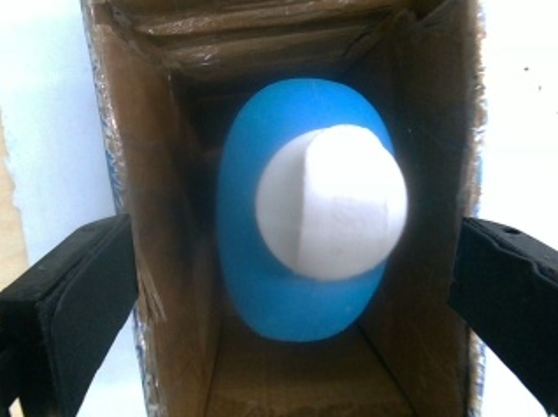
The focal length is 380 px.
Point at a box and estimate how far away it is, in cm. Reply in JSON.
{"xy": [188, 53], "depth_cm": 16.0}
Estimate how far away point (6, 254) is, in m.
0.289
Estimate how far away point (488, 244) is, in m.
0.080
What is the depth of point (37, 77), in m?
0.268
